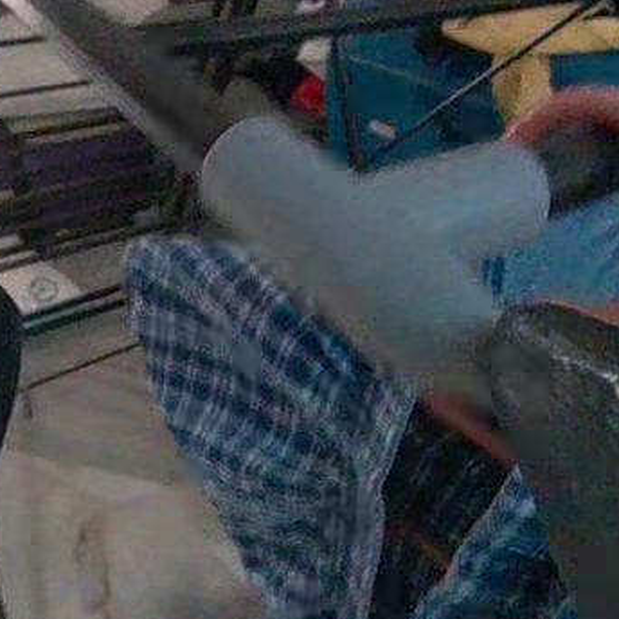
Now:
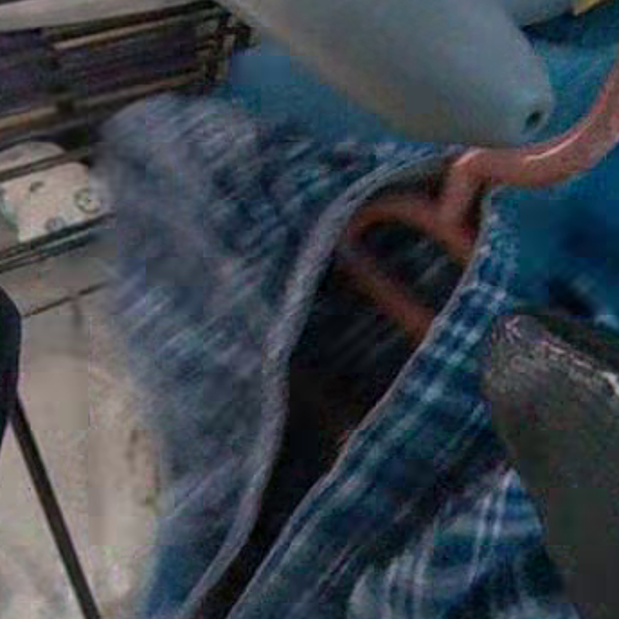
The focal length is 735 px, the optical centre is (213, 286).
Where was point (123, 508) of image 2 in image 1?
[69, 613]
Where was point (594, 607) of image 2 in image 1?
on the gripper
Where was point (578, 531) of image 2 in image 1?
on the gripper
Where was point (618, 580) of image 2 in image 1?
on the gripper
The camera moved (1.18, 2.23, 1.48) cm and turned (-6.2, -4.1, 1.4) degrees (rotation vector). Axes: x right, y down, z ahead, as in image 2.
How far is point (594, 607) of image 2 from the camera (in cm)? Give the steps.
In image 1: it moves with the camera, so can't triangulate
Depth by eye ~ 7.5 cm
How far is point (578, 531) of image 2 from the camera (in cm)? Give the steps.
In image 1: it moves with the camera, so can't triangulate
Depth by eye ~ 7.8 cm
